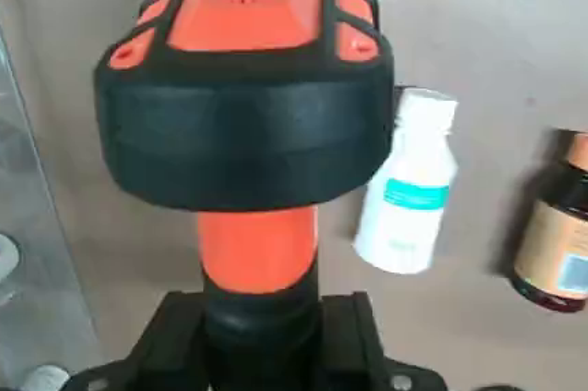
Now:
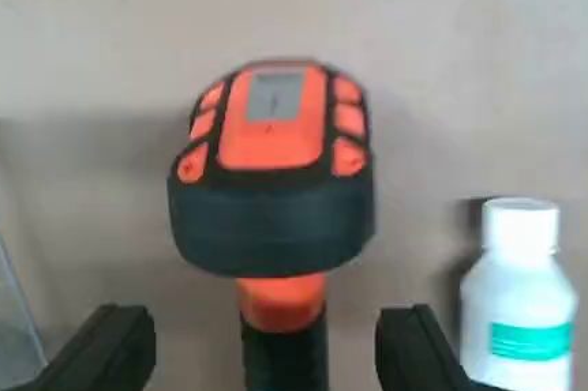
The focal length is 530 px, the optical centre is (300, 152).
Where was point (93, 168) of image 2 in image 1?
[93, 7]
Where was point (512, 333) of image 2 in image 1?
[403, 187]
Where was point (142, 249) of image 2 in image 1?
hidden
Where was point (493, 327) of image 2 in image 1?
[390, 181]
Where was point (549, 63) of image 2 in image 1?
out of view
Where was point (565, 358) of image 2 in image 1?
[440, 211]
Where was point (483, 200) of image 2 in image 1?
[404, 87]
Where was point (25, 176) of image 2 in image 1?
[34, 4]
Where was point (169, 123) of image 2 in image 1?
out of view
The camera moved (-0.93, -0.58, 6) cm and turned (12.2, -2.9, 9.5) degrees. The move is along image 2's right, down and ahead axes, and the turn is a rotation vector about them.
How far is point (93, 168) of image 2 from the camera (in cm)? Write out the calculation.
Match in image 1: (93, 7)
Lens distortion: small
Without the rotation = (93, 7) rotated by (-12.2, 2.9, -9.5) degrees = (118, 156)
Parallax in x = 118 − 93 = 25 px
Pixels from centre = 118 − 300 = -182 px
Depth = (focal length × move right − pixels from centre × move ahead) ÷ parallax = (530 × (-0.93) − (-182) × 6) ÷ 25 = (-492.9 − (-1092)) ÷ 25 = 599.1 ÷ 25 = 24.0 cm
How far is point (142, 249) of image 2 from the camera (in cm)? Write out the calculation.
Match in image 1: hidden, so can't triangulate
Estimated depth ≈ 25.3 cm
